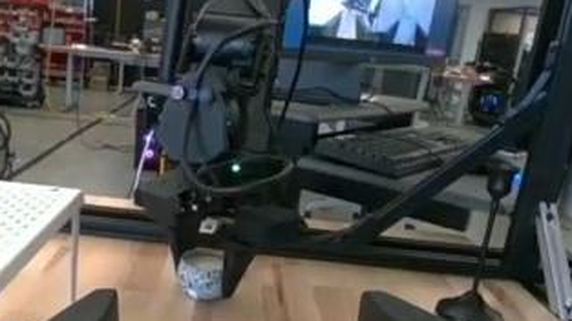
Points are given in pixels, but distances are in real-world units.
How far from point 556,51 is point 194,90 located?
0.408 meters

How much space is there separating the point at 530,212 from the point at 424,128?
42.4 centimetres

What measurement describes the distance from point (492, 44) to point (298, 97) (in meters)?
2.642

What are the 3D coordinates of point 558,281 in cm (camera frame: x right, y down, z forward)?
(27.5, 12.7, 64.9)

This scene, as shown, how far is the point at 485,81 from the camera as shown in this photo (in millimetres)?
3356

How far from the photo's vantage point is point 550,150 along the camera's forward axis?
70.2 centimetres

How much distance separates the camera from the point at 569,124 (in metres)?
0.700

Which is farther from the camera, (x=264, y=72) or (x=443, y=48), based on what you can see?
(x=443, y=48)

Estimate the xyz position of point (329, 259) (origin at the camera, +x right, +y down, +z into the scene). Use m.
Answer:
(0.046, 0.111, 0.666)

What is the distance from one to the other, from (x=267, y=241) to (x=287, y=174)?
0.064 meters

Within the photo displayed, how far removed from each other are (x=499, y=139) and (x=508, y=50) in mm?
2823

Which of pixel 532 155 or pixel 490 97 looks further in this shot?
pixel 490 97

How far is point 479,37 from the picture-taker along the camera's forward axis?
343.8 centimetres

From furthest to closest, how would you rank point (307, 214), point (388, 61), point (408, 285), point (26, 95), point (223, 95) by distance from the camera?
point (26, 95)
point (388, 61)
point (307, 214)
point (408, 285)
point (223, 95)

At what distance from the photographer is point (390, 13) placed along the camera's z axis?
1088mm

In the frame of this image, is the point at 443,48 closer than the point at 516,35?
Yes

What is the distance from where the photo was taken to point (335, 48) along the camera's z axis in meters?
1.010

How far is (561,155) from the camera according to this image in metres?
0.705

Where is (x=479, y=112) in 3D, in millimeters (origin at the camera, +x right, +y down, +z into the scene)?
(1017, -250, 3423)

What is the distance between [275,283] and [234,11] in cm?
25.6

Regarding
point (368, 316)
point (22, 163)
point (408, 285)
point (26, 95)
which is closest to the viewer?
point (368, 316)

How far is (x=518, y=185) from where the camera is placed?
30.29 inches

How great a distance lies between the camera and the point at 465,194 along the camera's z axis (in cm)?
82.3
